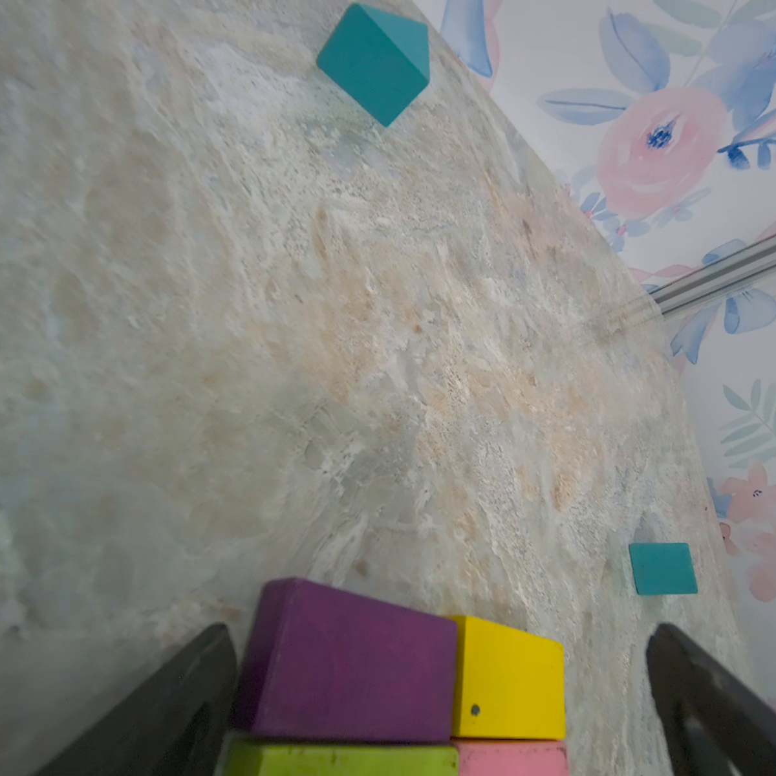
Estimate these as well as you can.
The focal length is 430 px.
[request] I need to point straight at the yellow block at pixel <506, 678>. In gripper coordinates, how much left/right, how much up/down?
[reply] right by 2.1 cm; down by 5.7 cm
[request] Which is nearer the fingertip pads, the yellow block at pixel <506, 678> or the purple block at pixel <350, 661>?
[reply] the purple block
